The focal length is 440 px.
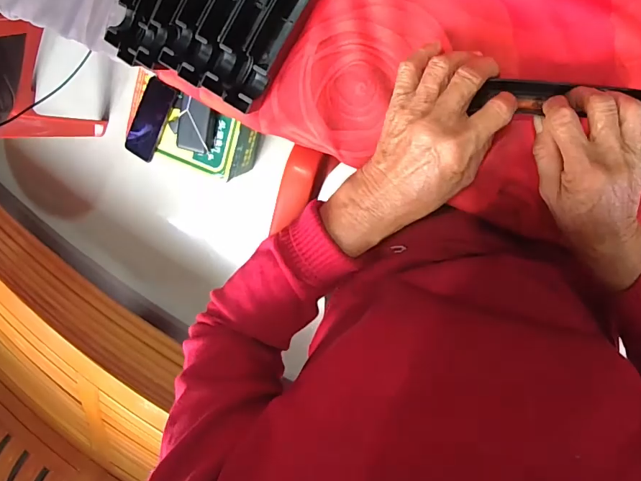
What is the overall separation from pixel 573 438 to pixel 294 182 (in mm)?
310

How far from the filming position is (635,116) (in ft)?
0.74

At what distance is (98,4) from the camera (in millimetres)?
355

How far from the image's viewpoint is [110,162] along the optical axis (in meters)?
1.09

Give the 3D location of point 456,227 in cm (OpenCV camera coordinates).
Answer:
(11.9, -1.1, 37.6)

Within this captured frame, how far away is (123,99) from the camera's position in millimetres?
1007

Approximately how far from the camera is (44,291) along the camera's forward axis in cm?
97.3

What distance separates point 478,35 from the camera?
294 mm

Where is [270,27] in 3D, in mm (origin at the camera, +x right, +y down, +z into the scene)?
(-45, -160, 312)

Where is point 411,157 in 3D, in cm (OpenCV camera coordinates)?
(5.6, -5.2, 27.1)

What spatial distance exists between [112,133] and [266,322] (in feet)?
3.09

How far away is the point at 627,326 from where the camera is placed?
276 millimetres

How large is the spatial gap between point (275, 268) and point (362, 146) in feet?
0.38

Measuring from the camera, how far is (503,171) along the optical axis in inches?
12.81

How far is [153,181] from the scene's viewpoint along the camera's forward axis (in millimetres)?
1061

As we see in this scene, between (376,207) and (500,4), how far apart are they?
181 mm
